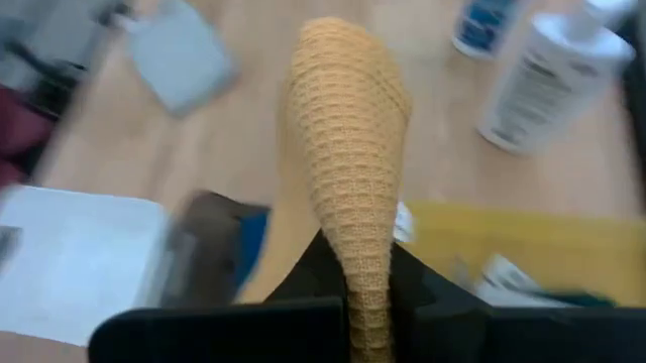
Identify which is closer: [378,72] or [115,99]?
[378,72]

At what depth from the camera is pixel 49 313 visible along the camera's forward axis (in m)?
0.30

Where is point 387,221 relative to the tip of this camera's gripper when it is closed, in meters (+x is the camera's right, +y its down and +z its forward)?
(0.005, -0.010, -0.027)

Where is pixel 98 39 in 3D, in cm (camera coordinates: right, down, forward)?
(-38.7, -25.1, 55.4)

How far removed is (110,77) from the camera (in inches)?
20.35

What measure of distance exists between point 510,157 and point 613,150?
114 mm

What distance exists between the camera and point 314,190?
8.6cm

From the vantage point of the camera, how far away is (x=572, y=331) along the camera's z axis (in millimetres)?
36

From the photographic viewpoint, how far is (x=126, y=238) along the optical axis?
31.4 centimetres

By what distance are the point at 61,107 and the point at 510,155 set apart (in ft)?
2.07

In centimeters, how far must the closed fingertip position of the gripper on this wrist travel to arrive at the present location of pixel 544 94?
25.5

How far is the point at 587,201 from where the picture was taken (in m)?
0.35

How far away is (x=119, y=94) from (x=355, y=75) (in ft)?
1.75

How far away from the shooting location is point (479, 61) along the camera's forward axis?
0.44 m

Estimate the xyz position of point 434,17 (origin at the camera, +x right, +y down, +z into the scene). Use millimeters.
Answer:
(165, -251, 485)

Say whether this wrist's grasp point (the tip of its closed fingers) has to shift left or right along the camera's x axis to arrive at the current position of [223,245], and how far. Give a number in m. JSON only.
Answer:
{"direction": "left", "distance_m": 0.125}

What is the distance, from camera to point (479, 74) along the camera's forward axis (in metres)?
0.43

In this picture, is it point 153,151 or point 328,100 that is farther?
point 153,151

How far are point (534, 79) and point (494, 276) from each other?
7.41 inches

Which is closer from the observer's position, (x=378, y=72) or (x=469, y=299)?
(x=469, y=299)

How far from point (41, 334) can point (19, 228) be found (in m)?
0.12

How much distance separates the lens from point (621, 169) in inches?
14.21

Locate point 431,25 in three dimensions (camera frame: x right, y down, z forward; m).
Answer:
(0.159, -0.236, 0.479)

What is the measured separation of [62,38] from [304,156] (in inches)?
27.77

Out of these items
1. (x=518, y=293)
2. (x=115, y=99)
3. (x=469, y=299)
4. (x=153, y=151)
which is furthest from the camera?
(x=115, y=99)

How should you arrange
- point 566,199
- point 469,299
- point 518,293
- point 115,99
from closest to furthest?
point 469,299, point 518,293, point 566,199, point 115,99

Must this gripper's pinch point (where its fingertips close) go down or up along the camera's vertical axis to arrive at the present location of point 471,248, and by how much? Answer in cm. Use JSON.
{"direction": "down", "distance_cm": 4.9}
